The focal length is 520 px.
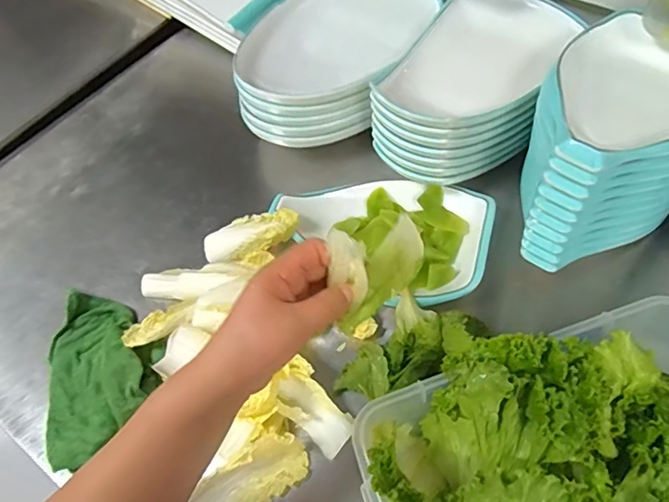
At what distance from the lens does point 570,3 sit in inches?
27.68

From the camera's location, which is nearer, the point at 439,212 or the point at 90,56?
the point at 439,212

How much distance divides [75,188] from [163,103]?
0.208 metres

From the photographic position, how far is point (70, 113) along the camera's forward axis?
87.2cm

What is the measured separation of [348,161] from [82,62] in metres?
0.682

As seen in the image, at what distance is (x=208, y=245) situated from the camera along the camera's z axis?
2.175ft

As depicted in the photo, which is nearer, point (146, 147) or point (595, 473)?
point (595, 473)

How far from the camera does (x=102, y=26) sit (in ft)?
3.661

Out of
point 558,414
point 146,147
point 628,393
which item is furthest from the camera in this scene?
point 146,147

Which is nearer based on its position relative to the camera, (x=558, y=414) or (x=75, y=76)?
(x=558, y=414)

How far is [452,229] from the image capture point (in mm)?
623

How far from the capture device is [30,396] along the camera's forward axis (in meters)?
0.591

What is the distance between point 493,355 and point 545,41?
1.619ft

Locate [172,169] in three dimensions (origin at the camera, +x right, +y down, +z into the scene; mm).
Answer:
(-237, -119, 790)

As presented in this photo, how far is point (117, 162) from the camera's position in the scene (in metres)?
0.792

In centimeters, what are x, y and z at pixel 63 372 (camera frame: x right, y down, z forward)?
(-29.8, 13.5, 58.9)

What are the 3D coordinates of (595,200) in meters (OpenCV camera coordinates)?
(0.245, -0.047, 0.473)

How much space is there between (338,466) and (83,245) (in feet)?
1.467

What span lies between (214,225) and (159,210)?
9.3 cm

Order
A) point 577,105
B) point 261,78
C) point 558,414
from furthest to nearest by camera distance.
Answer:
point 261,78, point 577,105, point 558,414

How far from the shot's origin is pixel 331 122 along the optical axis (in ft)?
2.319

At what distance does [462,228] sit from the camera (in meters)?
0.622

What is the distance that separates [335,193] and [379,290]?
0.329m
